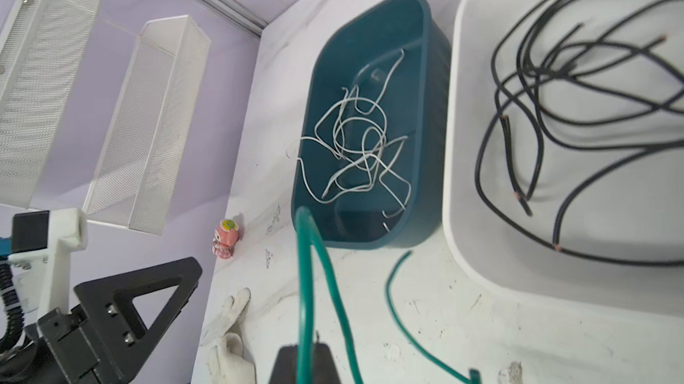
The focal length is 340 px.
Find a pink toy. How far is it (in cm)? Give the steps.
Pixel: (226, 231)
Opposite edges: (217, 256), (233, 221)
Size in the image = √((233 − 217)² + (256 − 221)²) = 38 px
Actual size ≈ 6.3 cm
Distance from the camera = focal length × actual size / size in the image = 340 × 6.3 / 38 = 56.4 cm
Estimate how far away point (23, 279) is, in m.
0.26
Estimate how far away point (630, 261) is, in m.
0.21
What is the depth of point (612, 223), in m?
0.22
